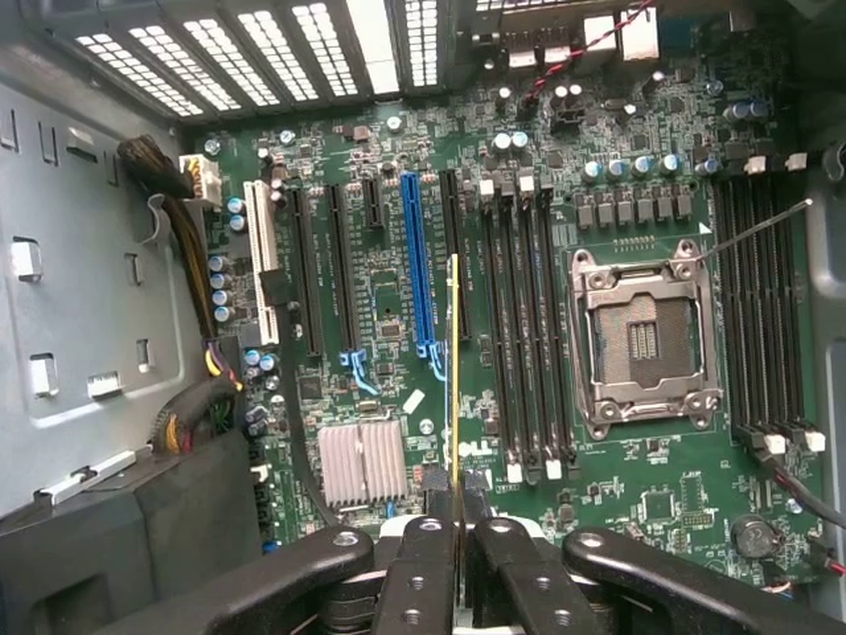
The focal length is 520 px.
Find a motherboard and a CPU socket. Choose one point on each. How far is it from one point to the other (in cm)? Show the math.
Motherboard: pixel (629, 357), depth: about 27.8 cm
CPU socket: pixel (641, 334), depth: about 27.7 cm
Difference across the image: about 1.4 cm
Depth difference = 27.8 - 27.7 = 0.1 cm
Distance = sqrt(difference across the image^2 + depth difference^2) = sqrt(1.4^2 + 0.1^2) = 1.4 cm
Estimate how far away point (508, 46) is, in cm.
26.3
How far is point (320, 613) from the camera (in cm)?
9.5
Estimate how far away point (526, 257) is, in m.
0.278
